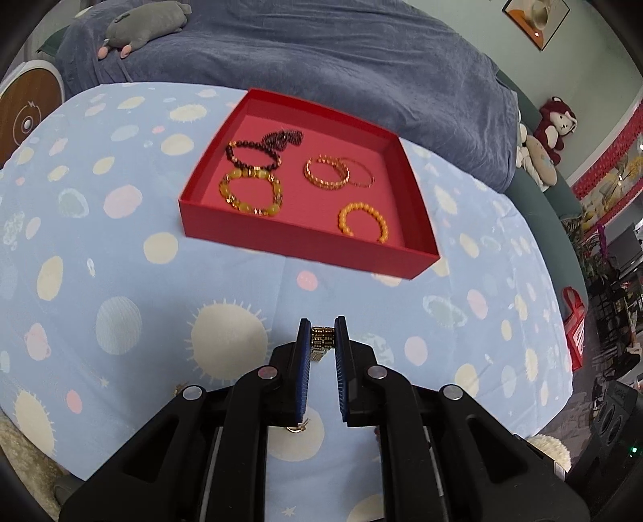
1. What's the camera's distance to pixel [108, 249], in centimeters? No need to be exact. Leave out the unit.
16
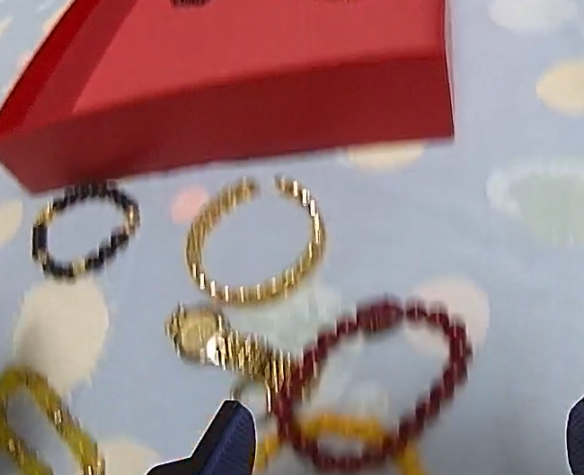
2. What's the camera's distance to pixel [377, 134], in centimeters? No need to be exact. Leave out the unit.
23
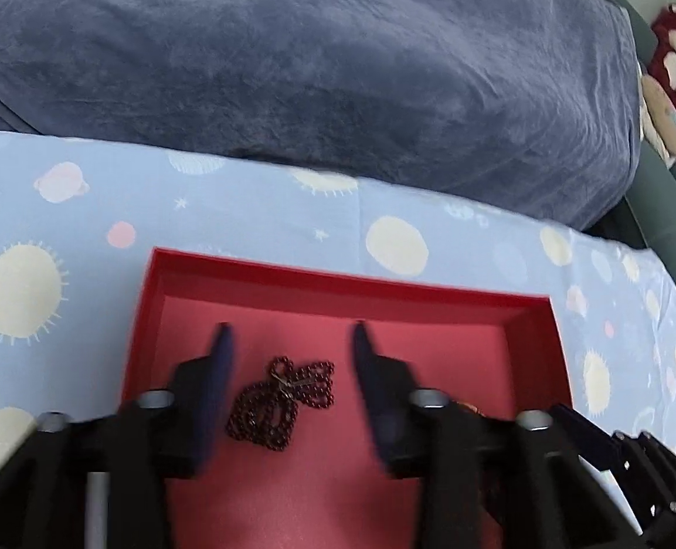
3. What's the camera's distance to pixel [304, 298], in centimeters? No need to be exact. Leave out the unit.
18
